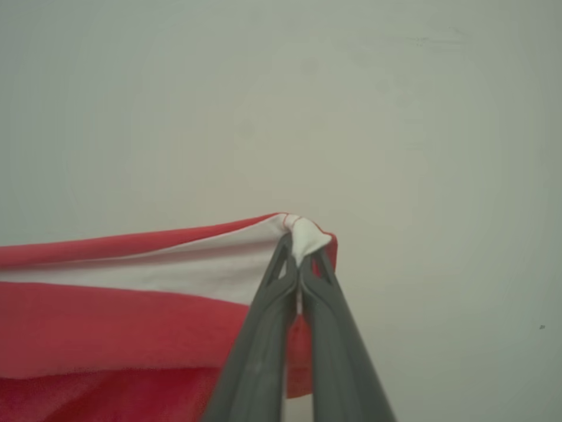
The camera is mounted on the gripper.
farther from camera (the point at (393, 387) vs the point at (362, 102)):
the point at (362, 102)
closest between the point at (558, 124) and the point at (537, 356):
the point at (537, 356)
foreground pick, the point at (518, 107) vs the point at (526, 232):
the point at (526, 232)
